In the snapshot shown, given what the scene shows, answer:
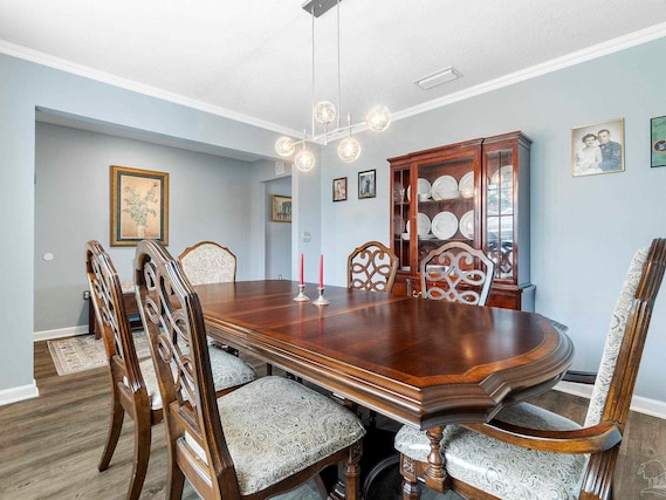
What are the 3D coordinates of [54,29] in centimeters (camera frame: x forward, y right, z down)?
(223, -181, -142)

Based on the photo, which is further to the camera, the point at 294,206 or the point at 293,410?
the point at 294,206

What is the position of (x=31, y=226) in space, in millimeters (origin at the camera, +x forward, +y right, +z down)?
(2496, -2193, -170)

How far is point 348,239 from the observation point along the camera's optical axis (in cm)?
417

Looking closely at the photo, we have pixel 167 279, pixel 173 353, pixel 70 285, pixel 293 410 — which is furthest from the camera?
pixel 70 285

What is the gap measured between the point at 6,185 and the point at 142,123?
1093 mm

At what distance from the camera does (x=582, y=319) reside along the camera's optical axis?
8.48 feet

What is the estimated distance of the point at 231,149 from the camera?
3651 millimetres

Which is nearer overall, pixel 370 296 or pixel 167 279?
pixel 167 279

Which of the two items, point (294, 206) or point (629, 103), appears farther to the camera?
point (294, 206)

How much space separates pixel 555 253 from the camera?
2695 mm

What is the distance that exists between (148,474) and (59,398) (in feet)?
4.31

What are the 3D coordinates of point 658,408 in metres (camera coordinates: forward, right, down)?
(2.26, 2.09, 1.01)

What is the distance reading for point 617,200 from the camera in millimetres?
2431

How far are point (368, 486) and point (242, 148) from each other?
10.7 feet

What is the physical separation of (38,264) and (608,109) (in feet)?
18.3

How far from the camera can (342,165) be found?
422 centimetres

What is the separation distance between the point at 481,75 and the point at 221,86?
7.19ft

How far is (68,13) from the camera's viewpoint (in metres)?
2.07

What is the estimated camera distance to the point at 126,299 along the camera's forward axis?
3.89 metres

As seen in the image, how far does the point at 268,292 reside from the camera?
209 centimetres

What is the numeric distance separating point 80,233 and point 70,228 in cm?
10

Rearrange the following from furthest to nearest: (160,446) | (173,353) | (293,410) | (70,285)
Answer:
(70,285)
(160,446)
(293,410)
(173,353)
